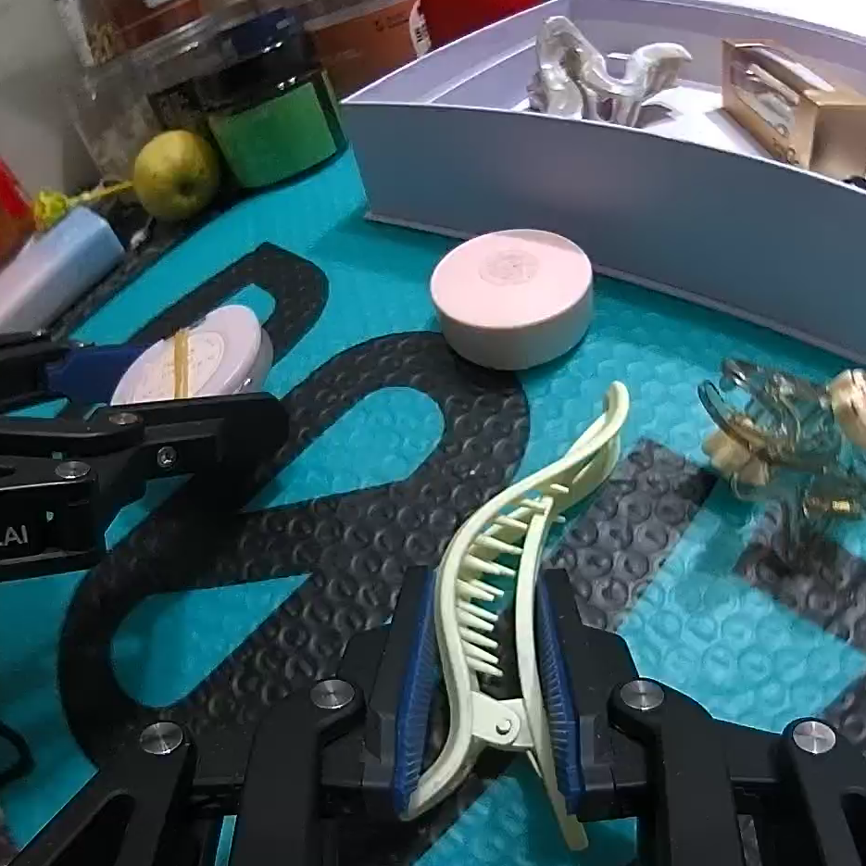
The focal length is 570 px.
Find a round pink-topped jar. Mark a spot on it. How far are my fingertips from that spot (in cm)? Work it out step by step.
Where the fingertips would meet: at (492, 590), depth ≈ 12.9 cm
Round pink-topped jar: at (513, 296), depth ≈ 16.2 cm
Ahead = object depth − fingertip depth = 16.2 − 12.9 = 3.3 cm
Right of the fingertips ≈ 0.6 cm
Down from the fingertips ≈ -7.6 cm
Total distance = √(ahead² + right² + down²) = √(3.3² + 0.6² + (-7.6)²) = 8.3 cm
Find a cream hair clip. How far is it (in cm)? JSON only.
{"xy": [499, 589], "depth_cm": 12.3}
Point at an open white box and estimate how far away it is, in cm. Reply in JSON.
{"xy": [638, 208], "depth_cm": 16.6}
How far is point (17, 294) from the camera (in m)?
0.232
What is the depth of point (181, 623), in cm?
13.4
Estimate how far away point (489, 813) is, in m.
0.101
